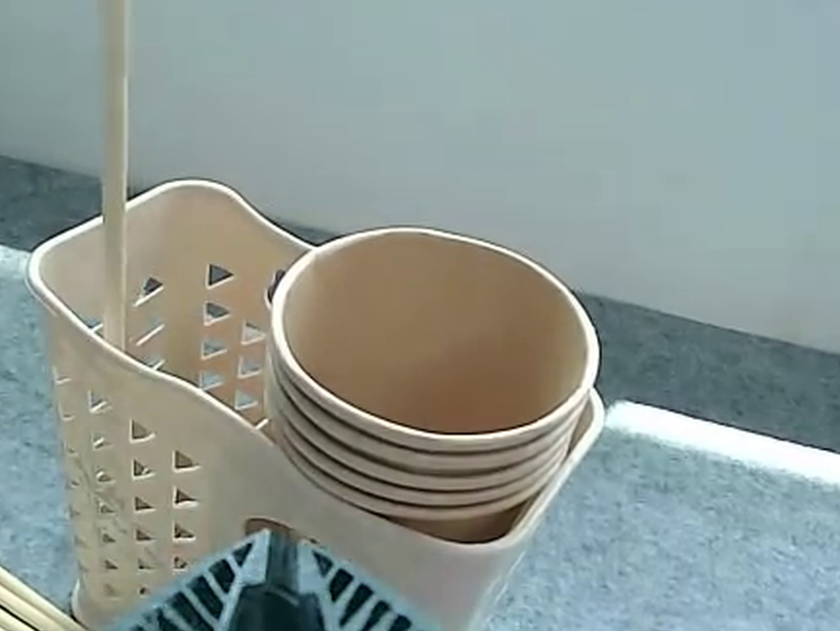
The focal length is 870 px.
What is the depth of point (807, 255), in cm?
50.3
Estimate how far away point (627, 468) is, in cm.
43.5
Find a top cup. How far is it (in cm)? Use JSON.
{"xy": [433, 340], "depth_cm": 23.5}
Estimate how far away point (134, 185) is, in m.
0.558
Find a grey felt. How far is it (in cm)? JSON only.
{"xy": [722, 616], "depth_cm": 37.7}
